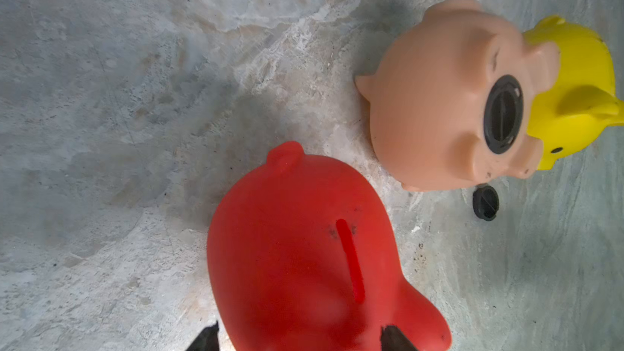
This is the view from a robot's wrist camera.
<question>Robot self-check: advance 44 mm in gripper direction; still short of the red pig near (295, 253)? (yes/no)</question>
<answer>no</answer>
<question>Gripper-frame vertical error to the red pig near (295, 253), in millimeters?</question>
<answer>up 20 mm</answer>
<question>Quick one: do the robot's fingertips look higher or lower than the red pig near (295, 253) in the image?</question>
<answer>lower</answer>
